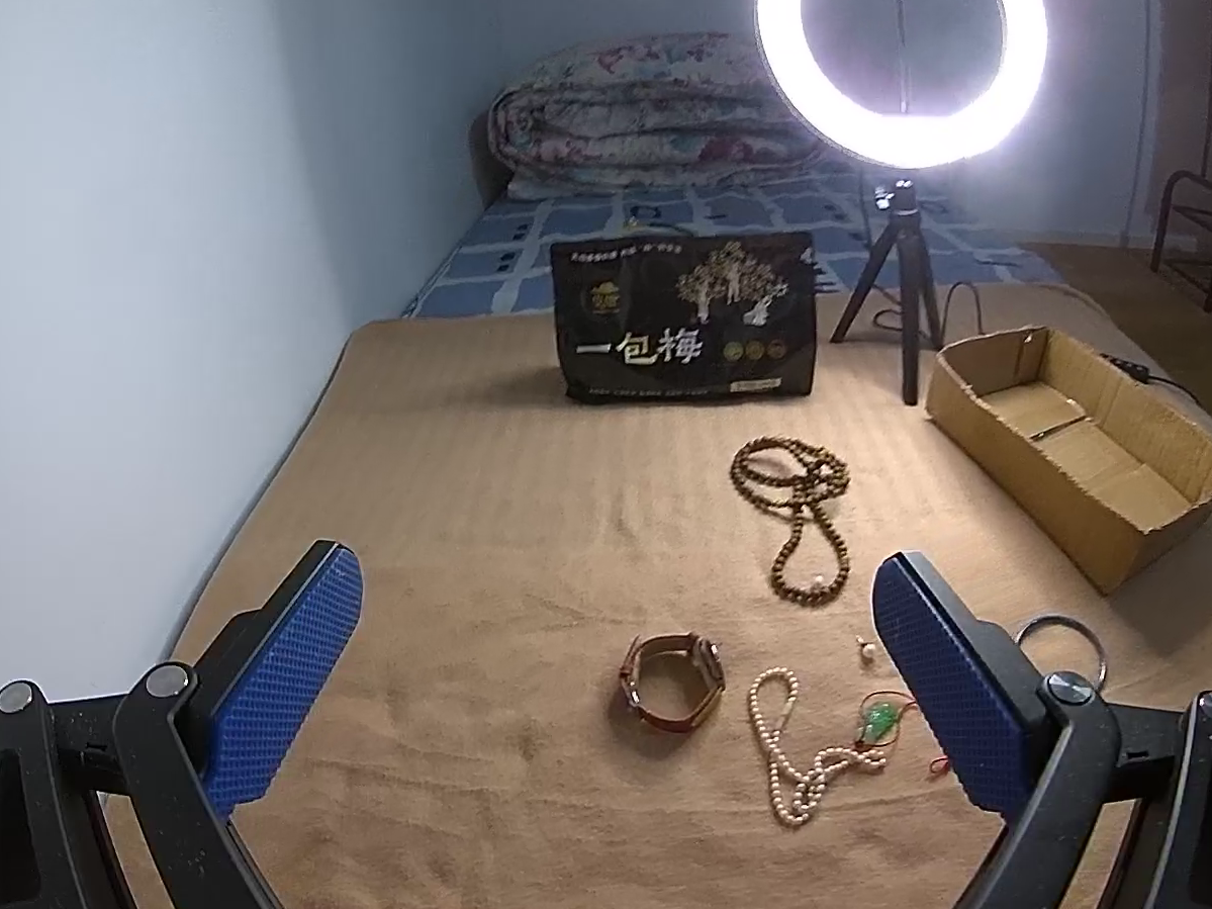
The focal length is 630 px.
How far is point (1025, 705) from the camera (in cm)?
6.0
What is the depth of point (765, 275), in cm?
53.8
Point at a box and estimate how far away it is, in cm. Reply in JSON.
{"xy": [1094, 454], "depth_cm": 42.6}
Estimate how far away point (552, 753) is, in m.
0.29
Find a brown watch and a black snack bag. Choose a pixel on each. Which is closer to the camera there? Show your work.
Brown watch: pixel (701, 655), depth: about 32.7 cm
Black snack bag: pixel (656, 317), depth: about 55.8 cm
Comparison: 32.7 < 55.8
Closer: brown watch
